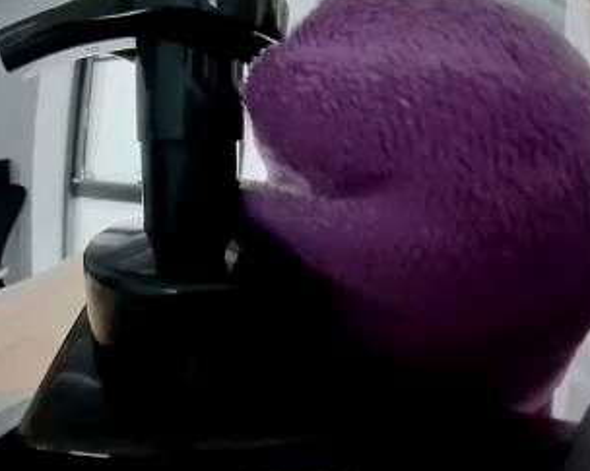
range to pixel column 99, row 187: 1.30m
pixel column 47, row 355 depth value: 0.28m
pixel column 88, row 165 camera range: 1.30m
